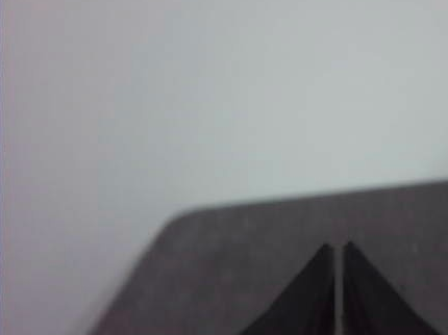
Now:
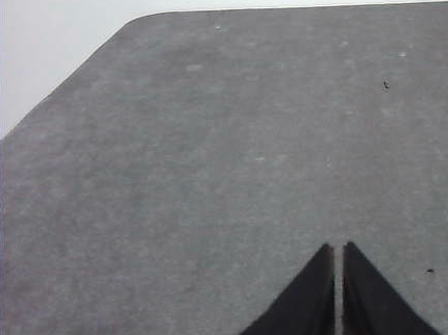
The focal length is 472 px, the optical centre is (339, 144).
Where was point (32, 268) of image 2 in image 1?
out of view
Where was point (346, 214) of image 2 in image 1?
out of view
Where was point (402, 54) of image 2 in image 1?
[412, 246]
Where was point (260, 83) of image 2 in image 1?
hidden
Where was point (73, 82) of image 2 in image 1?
[119, 300]
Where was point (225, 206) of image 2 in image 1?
out of view
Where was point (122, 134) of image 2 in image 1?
out of view
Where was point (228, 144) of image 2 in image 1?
out of view
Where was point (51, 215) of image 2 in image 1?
out of view
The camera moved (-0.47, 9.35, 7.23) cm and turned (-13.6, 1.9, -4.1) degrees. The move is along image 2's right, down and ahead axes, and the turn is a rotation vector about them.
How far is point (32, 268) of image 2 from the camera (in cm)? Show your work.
Match in image 1: out of view, so can't triangulate
Depth by eye ≈ 28.0 cm
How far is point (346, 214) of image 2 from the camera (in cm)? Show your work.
Match in image 1: out of view, so can't triangulate
Depth by eye ≈ 31.2 cm
